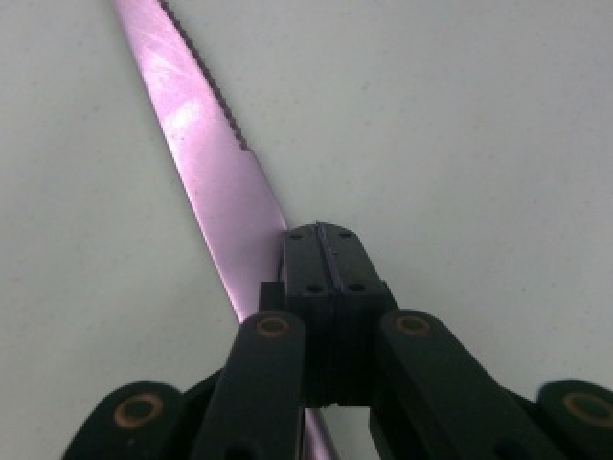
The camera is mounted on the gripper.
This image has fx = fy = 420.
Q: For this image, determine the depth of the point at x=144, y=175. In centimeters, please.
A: 11.3
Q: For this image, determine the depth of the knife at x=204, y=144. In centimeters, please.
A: 11.5
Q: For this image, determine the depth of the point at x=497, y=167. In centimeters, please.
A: 12.5
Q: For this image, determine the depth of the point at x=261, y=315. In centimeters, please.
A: 7.0
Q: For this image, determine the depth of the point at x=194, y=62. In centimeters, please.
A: 11.7
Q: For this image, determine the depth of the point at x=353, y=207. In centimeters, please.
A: 11.9
